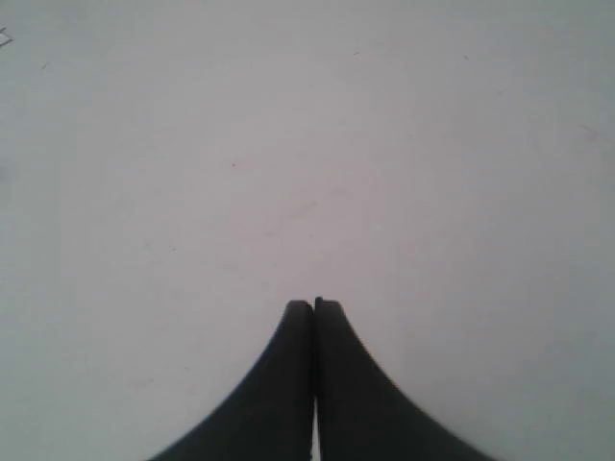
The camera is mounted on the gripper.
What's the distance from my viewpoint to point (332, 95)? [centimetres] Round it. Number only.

36

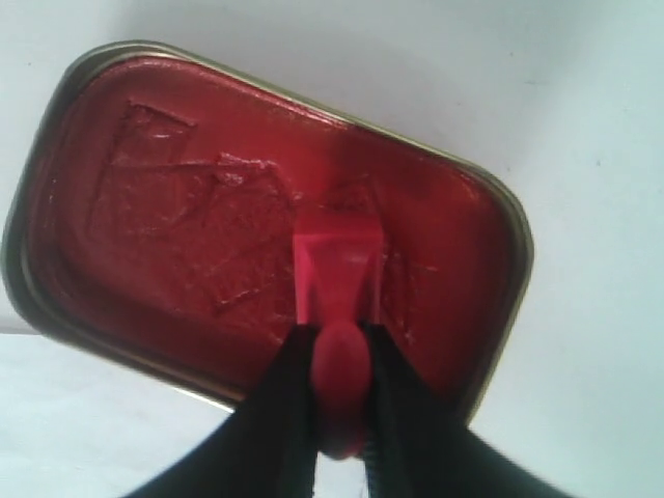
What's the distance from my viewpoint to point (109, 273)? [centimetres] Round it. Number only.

16

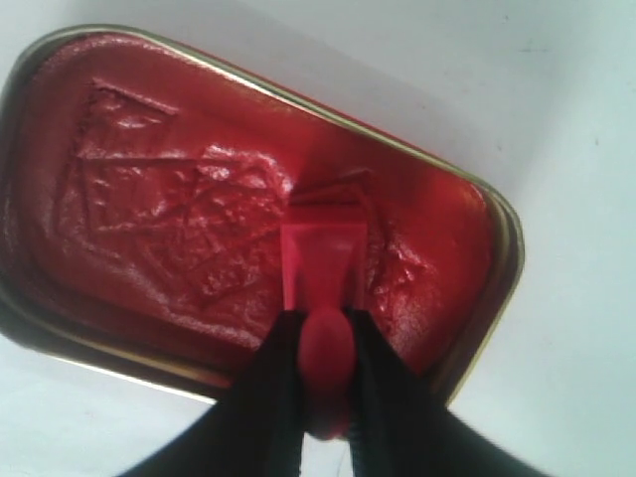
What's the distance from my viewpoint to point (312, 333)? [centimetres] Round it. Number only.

10

